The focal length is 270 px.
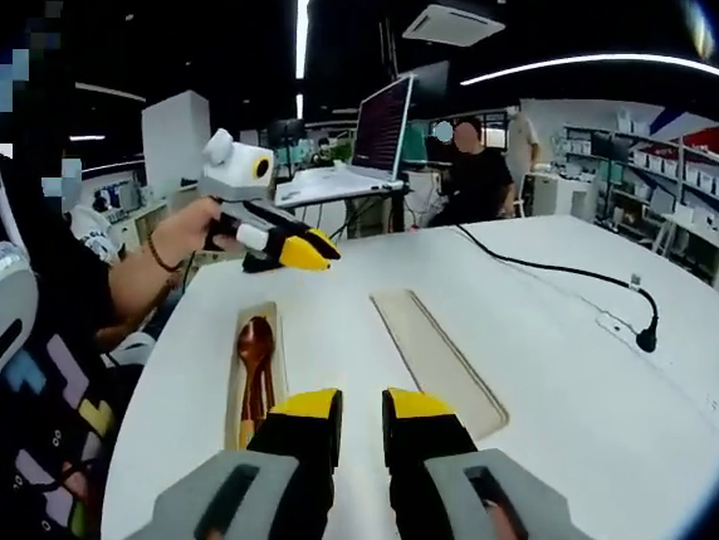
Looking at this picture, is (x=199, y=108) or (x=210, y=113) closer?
(x=199, y=108)

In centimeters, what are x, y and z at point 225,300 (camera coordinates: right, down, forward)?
(-20.9, 4.7, 37.5)

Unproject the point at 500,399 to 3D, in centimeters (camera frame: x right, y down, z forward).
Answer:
(11.9, 11.0, 18.1)

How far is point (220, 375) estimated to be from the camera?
0.763ft

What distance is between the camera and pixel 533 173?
261.2 cm

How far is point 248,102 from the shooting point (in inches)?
168.22

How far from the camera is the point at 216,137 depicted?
23.2cm

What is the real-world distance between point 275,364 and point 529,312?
30.9 centimetres

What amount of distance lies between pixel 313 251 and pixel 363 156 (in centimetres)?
51.3

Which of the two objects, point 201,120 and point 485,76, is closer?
point 485,76

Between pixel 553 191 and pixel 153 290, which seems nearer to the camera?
pixel 153 290

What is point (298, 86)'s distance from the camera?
415.5cm

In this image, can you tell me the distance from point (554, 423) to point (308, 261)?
279 millimetres

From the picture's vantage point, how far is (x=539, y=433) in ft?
0.468

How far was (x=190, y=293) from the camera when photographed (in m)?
0.402

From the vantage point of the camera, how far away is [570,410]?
0.493ft

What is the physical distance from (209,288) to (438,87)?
176.6 cm

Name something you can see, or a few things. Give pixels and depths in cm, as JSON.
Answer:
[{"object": "table", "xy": [568, 346], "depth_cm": 22.0}]
